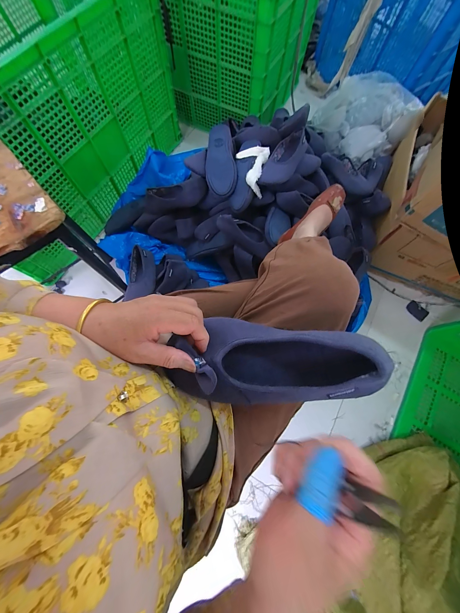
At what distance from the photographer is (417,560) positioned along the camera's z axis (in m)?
0.560

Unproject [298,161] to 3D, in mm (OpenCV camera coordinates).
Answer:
(230, -485, 735)

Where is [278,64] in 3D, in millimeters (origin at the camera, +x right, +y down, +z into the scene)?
(212, -1056, 957)

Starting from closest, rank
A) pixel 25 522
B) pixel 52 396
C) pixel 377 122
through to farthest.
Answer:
1. pixel 25 522
2. pixel 52 396
3. pixel 377 122

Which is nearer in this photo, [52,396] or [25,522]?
[25,522]

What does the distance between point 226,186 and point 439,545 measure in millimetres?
1161

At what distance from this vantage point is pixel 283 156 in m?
0.781

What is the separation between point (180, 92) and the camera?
1.092 meters

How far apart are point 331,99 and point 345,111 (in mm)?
186

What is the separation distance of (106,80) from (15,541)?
1.126m

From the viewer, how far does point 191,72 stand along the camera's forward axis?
1017 mm

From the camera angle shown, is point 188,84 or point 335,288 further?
point 188,84

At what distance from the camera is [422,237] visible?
2.312 feet

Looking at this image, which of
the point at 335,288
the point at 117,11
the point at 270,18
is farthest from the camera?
the point at 270,18

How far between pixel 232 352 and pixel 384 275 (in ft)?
3.222

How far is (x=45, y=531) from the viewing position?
0.381ft

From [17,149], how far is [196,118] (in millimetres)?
931

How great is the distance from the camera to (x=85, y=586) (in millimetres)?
115

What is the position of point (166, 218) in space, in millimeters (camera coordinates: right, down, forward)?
(-259, -363, 902)

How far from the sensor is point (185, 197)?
0.843 metres

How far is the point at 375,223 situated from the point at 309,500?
954mm

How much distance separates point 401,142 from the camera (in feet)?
3.057

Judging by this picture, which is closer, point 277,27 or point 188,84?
point 277,27
